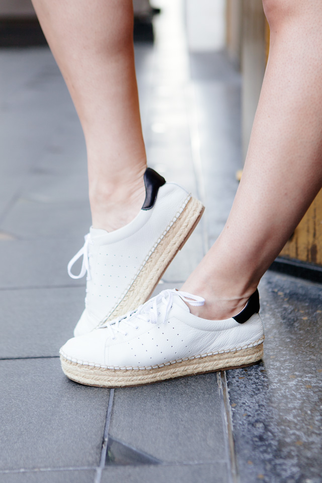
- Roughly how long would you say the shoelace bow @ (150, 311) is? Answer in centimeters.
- 13.3 cm end to end.
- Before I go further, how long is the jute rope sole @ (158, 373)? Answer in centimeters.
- 24.3 cm or so.
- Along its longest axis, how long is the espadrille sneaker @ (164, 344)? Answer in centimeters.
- 25.5 cm or so.
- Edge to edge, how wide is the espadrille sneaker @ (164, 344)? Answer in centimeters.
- Something like 10.3 cm.
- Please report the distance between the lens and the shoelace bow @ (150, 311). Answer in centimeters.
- That's 89.1 cm.
